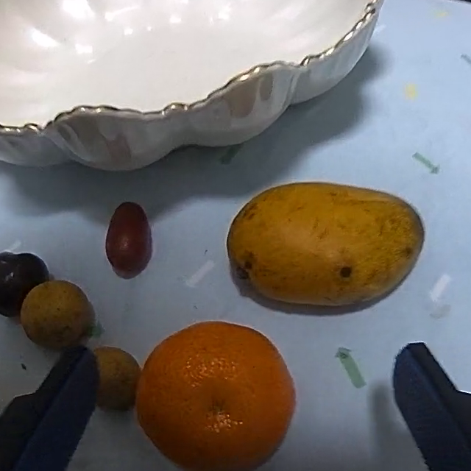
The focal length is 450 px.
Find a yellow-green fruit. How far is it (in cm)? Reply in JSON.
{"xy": [330, 245], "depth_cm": 14.9}
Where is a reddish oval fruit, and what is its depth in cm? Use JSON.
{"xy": [129, 238], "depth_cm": 18.1}
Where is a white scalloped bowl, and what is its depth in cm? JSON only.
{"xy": [118, 52], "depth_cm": 29.0}
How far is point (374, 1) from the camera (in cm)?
19.5
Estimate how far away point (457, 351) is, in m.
0.150
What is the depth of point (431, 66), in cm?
26.3
